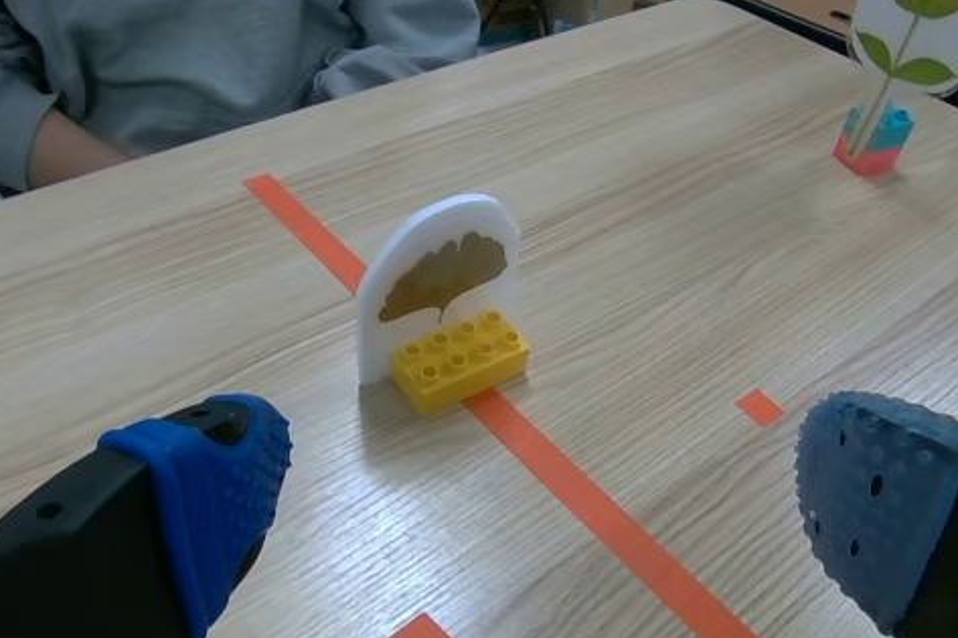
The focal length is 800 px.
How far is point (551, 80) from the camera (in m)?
0.652
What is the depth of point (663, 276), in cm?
48.5
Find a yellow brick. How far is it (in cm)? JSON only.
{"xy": [476, 355], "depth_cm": 39.6}
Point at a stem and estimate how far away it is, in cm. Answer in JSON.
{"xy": [871, 116], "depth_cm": 55.9}
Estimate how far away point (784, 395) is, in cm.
42.2
